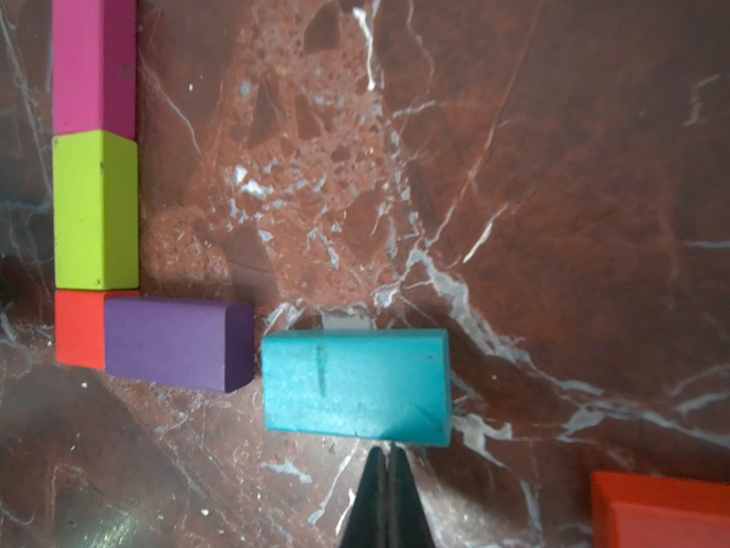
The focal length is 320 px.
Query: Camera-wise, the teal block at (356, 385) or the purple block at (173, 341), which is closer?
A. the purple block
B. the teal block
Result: B
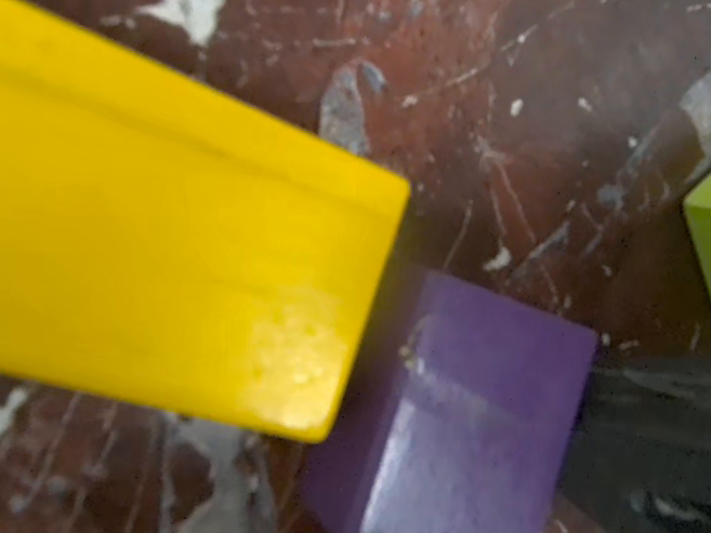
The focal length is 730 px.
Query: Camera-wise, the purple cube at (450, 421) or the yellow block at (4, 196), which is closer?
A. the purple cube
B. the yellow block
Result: B
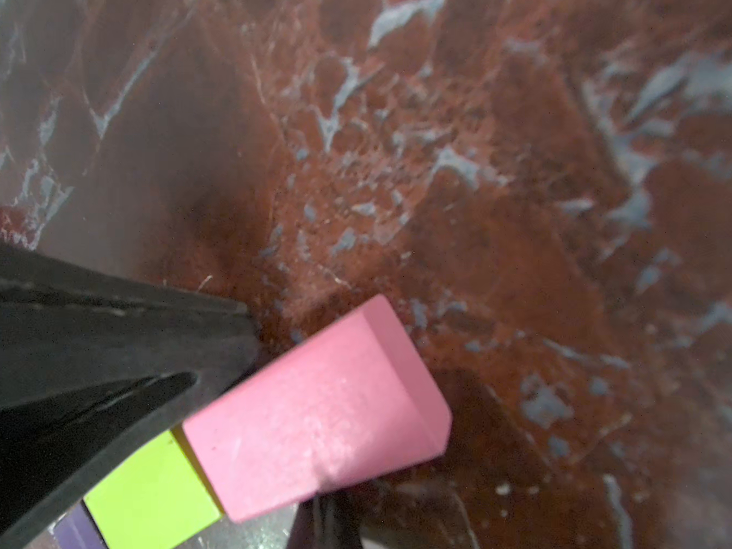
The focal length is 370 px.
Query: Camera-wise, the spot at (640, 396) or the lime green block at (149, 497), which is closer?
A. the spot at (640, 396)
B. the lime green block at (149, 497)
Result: A
